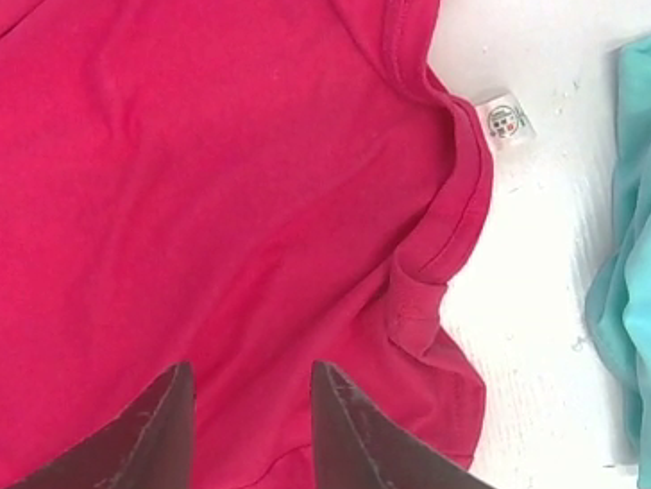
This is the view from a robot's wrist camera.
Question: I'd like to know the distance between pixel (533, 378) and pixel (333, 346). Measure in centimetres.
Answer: Best guess: 10.6 centimeters.

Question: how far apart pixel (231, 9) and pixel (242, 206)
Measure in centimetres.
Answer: Looks like 10.2 centimeters.

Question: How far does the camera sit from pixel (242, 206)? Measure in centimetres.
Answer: The depth is 37.0 centimeters.

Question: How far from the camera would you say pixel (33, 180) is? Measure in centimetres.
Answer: Around 37.8 centimeters.

